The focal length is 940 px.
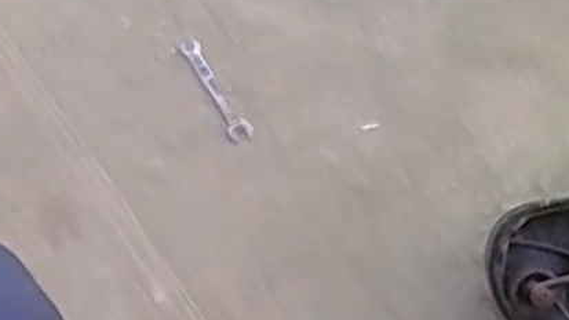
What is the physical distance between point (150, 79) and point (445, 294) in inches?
13.31

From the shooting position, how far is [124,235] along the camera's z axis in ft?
2.714

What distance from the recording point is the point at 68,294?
804 millimetres

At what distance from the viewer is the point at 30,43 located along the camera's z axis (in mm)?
886

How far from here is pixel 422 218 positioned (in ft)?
2.638

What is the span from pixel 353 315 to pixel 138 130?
0.857 feet

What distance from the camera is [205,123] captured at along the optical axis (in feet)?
2.872

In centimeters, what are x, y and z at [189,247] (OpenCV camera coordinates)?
(-8.2, 7.6, 82.0)

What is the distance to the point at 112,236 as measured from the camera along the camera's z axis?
824 mm

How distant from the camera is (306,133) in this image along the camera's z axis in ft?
2.843

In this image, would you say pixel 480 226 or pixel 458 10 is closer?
pixel 480 226

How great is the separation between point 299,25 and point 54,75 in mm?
239

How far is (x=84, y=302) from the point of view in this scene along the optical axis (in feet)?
2.636

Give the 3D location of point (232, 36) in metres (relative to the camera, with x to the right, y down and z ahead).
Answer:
(-0.051, -0.121, 0.922)

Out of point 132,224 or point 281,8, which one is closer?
point 132,224

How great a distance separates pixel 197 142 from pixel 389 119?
17.8cm

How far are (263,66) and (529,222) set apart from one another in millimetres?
309

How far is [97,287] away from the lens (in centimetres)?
80.7

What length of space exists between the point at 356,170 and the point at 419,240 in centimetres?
9.1

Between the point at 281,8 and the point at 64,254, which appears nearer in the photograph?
the point at 64,254

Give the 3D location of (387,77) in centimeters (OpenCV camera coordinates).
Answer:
(9.9, -7.9, 89.3)
